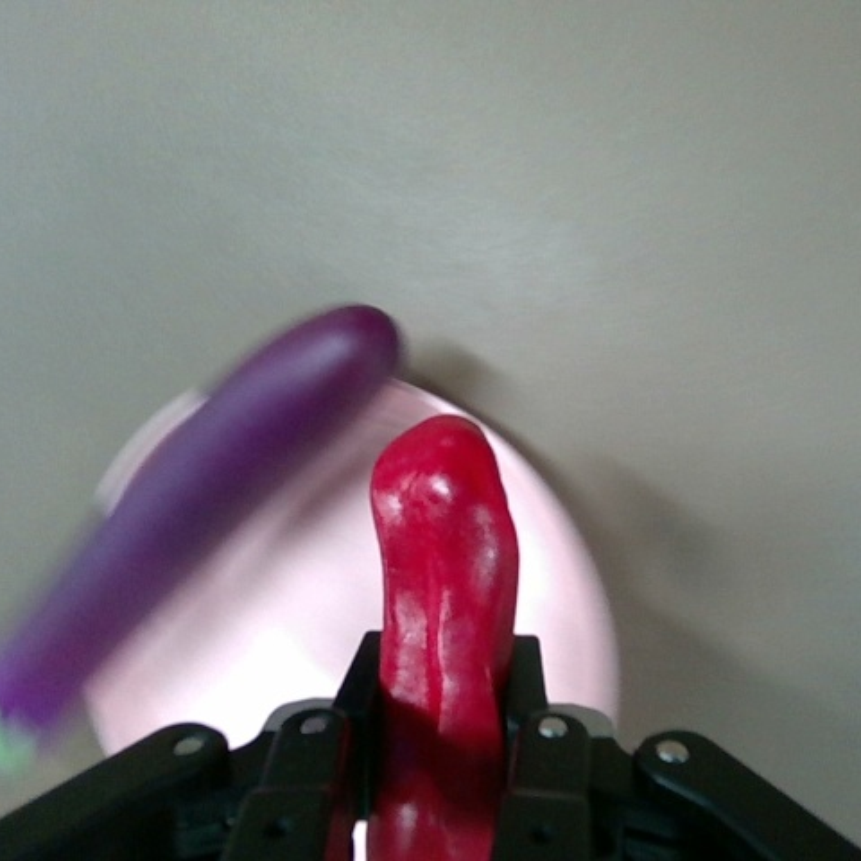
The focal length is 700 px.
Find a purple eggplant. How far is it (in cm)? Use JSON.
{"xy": [266, 420], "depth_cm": 19.3}
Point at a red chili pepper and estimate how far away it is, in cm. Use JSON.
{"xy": [445, 530], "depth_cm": 12.7}
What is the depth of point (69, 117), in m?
0.28
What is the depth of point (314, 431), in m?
0.20
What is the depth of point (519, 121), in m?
0.24
